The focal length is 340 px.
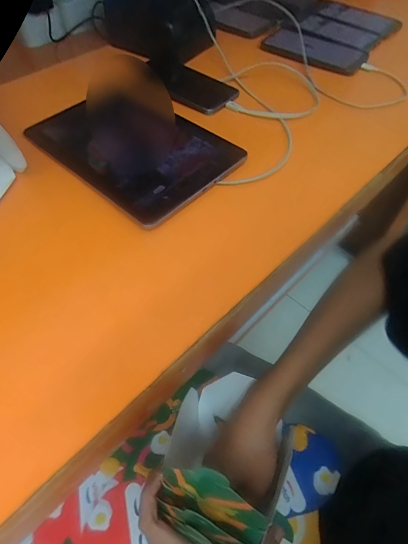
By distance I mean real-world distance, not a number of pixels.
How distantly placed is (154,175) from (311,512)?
1.436ft

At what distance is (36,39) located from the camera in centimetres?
58.5

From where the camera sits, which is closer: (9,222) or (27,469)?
(27,469)

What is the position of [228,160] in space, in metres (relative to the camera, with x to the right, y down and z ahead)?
(0.030, -0.133, 0.409)

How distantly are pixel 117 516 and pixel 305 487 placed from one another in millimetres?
232

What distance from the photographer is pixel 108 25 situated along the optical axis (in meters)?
0.58

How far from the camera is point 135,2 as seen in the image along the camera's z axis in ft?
1.74

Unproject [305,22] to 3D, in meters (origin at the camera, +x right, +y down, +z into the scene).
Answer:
(0.186, -0.459, 0.631)

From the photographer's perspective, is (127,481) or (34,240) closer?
(34,240)

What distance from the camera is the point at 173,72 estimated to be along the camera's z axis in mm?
554

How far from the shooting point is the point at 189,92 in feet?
1.84

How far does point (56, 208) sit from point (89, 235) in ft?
0.15

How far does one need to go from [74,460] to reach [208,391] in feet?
0.56

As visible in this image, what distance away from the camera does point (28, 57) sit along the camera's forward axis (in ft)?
1.97

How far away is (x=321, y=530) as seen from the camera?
395mm

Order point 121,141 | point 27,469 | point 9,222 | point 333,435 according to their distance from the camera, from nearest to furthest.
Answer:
point 27,469, point 9,222, point 121,141, point 333,435

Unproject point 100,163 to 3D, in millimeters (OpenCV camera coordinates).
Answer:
(-123, -129, 407)

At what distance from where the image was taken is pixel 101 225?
383mm

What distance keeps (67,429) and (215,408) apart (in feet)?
0.54

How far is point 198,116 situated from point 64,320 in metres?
0.33

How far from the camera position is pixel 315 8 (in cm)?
65.6

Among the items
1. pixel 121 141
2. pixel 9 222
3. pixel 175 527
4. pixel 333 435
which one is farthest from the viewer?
pixel 333 435

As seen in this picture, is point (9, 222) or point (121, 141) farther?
point (121, 141)
